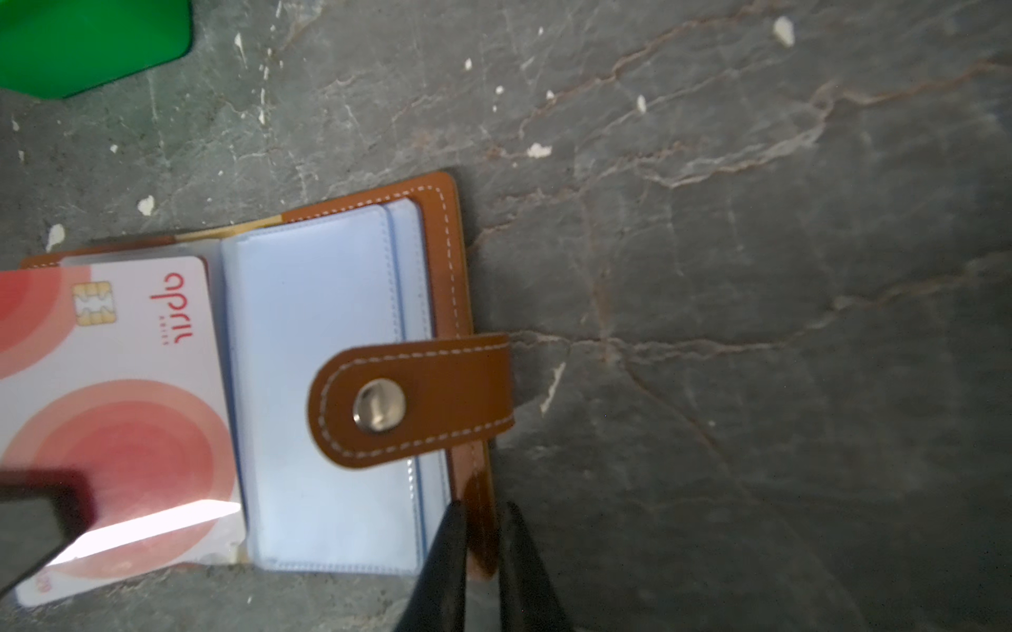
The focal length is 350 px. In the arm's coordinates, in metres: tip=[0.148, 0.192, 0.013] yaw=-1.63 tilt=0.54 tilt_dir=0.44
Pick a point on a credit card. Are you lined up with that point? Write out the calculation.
Credit card: pixel (125, 416)
Spot straight below the gripper: (480, 519)
Gap right in the image: about -0.097 m
Gap up in the image: about 0.025 m
Image right, in the arm's axes = (cos(yaw), sin(yaw)) = (cos(-1.63), sin(-1.63)) = (-0.059, -0.998)
Image up, in the arm's axes = (-sin(yaw), cos(yaw)) = (0.998, -0.059)
Move = gap right * image right + gap up * image up = -0.097 * (-0.059, -0.998) + 0.025 * (0.998, -0.059) = (0.031, 0.095) m
New position = tip + move = (0.148, 0.192) + (0.031, 0.095) = (0.179, 0.287) m
Distance to move = sqrt(0.031^2 + 0.095^2) = 0.100 m
Lined up (within 0.02 m)? 0.100 >= 0.02, so no
